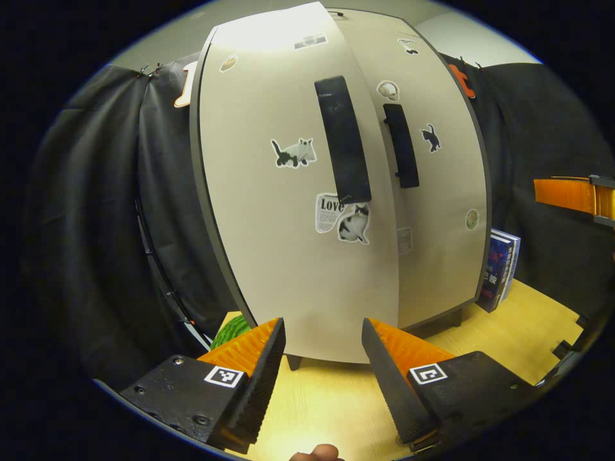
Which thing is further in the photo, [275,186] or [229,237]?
[229,237]

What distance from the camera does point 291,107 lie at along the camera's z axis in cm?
18.6

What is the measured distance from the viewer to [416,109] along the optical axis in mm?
187

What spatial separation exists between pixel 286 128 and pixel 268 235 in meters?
0.137

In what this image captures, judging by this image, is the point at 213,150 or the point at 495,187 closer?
the point at 213,150

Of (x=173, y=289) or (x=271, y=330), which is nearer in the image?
(x=271, y=330)

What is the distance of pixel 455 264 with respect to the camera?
10.41 inches

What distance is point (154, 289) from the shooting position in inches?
21.13

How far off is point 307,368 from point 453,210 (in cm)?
48.3

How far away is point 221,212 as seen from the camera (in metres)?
0.240

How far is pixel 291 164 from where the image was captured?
202mm

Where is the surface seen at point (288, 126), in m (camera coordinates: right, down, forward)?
(-0.022, -0.126, 0.192)

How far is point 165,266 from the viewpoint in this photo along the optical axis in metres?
0.594

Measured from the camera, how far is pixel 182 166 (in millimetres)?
570

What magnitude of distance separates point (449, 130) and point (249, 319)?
0.426m

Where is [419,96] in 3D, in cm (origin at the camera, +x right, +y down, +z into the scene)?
(14.0, -20.0, 18.1)

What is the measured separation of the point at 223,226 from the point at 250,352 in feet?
0.620
